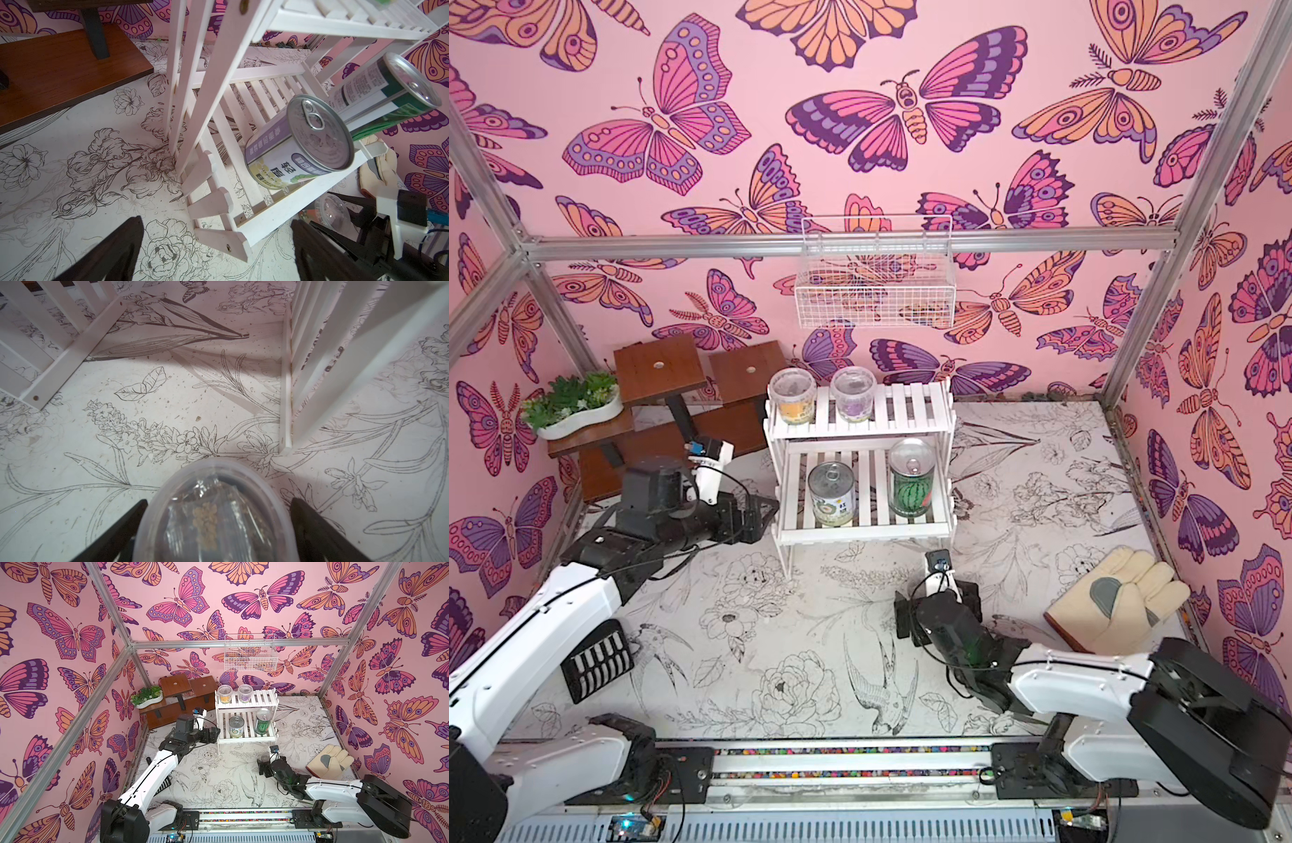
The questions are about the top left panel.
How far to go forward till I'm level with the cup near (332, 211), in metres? 0.146
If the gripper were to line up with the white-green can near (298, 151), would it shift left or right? right
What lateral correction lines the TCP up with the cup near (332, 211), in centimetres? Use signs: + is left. -22.0
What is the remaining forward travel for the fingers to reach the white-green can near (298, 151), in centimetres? 5.0
